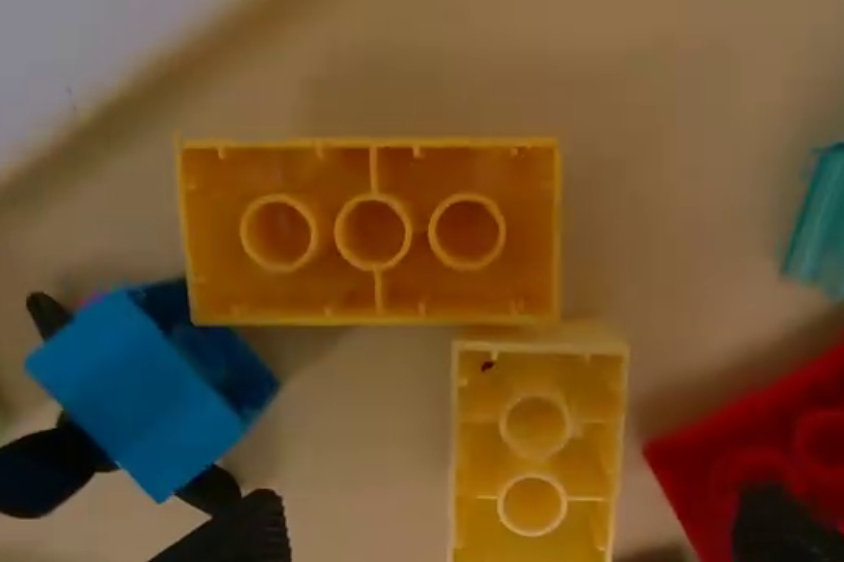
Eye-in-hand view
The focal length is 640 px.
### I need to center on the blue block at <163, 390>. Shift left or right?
Left.

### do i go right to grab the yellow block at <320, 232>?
No.

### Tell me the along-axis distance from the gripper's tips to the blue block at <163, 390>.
0.021 meters.

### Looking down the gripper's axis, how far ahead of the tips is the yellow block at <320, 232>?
0.036 meters.

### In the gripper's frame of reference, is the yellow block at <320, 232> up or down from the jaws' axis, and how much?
Up 0.032 meters.

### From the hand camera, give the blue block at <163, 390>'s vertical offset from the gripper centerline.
Up 0.009 meters.

